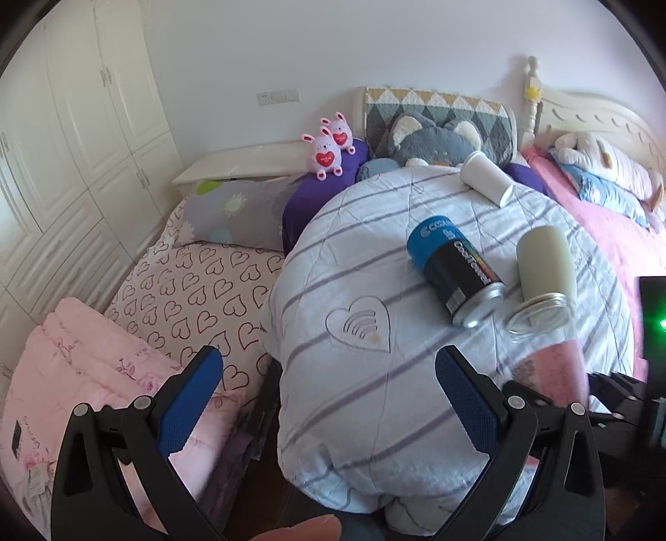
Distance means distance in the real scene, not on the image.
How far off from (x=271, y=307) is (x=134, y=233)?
64.73 inches

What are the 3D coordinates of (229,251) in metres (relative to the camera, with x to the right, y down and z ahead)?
(-0.411, -0.096, 1.022)

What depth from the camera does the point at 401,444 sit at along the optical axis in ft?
0.554

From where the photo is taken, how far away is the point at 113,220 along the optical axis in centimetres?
118.2

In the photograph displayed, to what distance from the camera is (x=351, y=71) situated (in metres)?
0.950

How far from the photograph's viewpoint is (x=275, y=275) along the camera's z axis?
89.3cm

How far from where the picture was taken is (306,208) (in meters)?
0.693

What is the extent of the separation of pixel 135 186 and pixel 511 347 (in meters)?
1.951

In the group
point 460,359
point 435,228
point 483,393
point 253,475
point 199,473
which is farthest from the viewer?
point 253,475

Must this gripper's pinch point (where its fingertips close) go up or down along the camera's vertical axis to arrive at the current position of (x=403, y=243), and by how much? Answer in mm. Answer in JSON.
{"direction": "up", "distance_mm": 74}

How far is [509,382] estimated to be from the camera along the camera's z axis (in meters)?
0.142

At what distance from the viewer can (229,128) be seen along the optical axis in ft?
4.445

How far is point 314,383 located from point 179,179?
61.11 inches

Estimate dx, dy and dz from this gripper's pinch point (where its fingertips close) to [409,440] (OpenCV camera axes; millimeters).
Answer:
(67, 101, 39)

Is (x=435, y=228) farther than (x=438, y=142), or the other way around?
(x=438, y=142)

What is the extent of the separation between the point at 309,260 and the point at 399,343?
5.99 inches

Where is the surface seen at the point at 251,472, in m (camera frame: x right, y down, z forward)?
(-0.267, 0.696, 0.670)

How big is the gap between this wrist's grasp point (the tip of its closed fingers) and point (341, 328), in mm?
120

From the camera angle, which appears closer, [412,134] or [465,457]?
[465,457]

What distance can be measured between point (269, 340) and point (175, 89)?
5.947 feet

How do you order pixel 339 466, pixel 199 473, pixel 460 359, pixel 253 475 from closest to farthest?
pixel 460 359 < pixel 339 466 < pixel 199 473 < pixel 253 475

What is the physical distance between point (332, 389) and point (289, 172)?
1054 mm

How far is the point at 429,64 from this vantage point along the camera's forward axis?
81.0 cm

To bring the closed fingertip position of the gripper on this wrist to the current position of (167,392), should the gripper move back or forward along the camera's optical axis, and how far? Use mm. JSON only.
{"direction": "back", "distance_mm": 61}

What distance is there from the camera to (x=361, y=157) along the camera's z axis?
2.994 feet

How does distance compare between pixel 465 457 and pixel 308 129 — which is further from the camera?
pixel 308 129

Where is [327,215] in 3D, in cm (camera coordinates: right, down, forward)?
(0.0, -8.9, 38.5)
